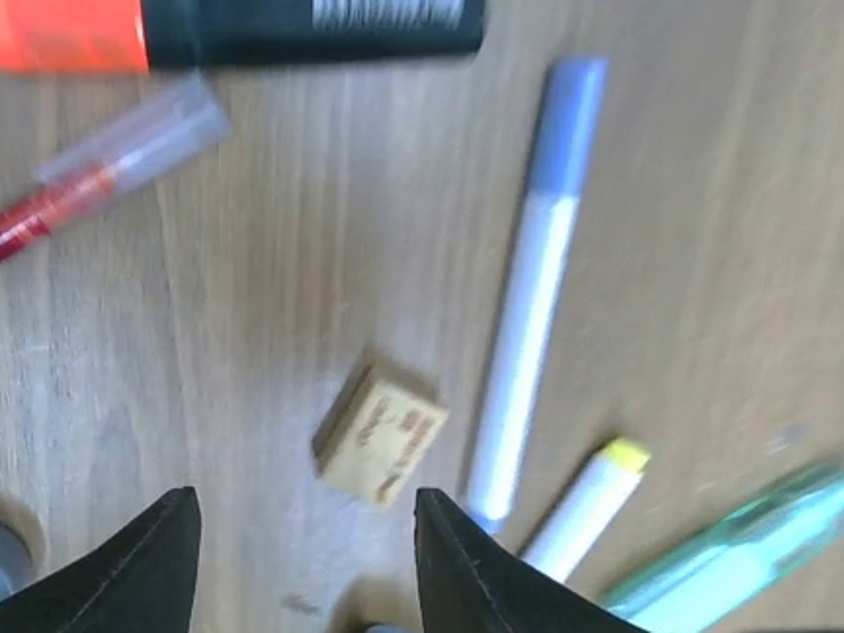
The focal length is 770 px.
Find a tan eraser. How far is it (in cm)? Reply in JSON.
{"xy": [379, 434], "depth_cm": 20.6}
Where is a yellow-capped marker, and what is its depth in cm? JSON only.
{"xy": [585, 508], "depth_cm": 21.7}
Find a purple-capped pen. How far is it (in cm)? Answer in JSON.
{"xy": [536, 284], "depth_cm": 19.0}
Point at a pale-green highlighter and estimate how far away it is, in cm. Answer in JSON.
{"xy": [731, 548], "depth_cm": 22.4}
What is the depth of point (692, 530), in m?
0.234
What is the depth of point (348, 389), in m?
0.206
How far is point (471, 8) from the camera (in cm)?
16.4
